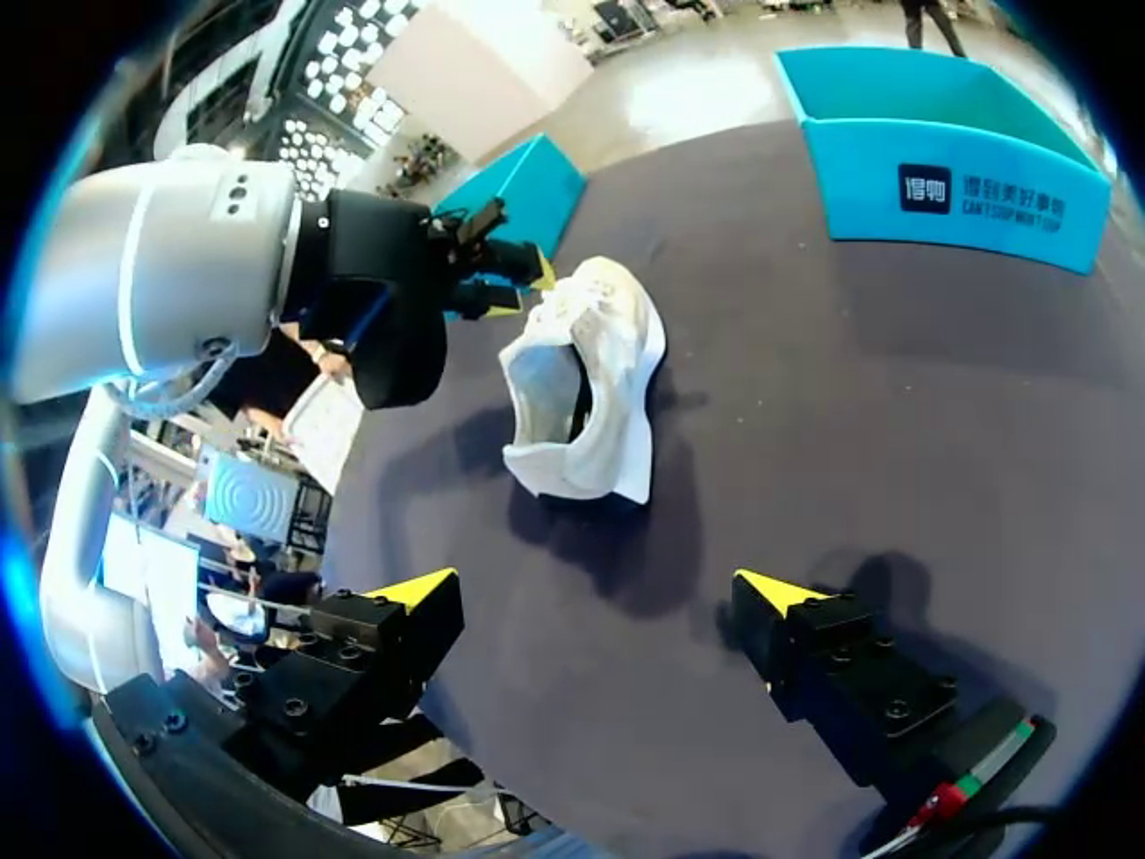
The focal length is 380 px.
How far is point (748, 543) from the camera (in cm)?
25.9
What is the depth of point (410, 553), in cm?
50.1
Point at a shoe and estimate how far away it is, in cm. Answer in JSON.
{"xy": [594, 331], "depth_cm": 29.7}
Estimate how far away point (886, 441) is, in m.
0.221
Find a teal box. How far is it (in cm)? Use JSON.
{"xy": [539, 183], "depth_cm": 51.4}
